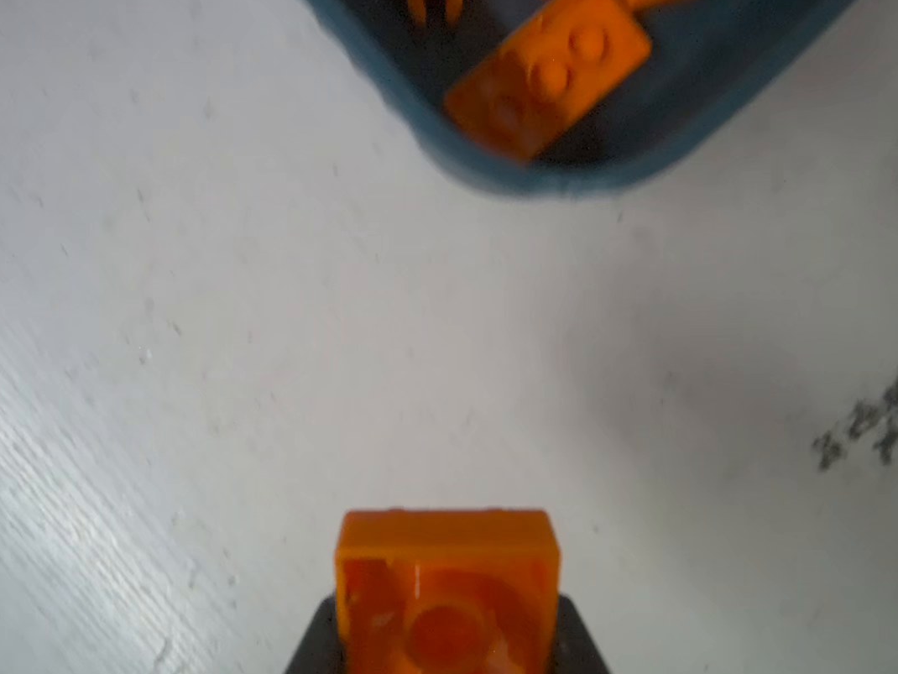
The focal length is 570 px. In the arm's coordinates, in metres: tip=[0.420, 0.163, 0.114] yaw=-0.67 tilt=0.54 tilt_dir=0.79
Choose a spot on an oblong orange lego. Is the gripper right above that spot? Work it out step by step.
Oblong orange lego: pixel (449, 556)
Where the gripper would land: (440, 624)
Offset right in the image ~ 0.000 m
Offset up in the image ~ 0.016 m
Image right, in the arm's axes = (cos(yaw), sin(yaw)) = (cos(-0.67), sin(-0.67)) = (0.784, -0.621)
Image up, in the arm's axes = (-sin(yaw), cos(yaw)) = (0.621, 0.784)
Move = offset right * image right + offset up * image up = 0.000 * (0.784, -0.621) + 0.016 * (0.621, 0.784) = (0.010, 0.013) m
Goal = tip + move = (0.420, 0.163) + (0.010, 0.013) = (0.430, 0.176) m
Length of the move = sqrt(0.010**2 + 0.013**2) = 0.016 m
Lined up (within 0.02 m)? 0.016 < 0.02, so yes
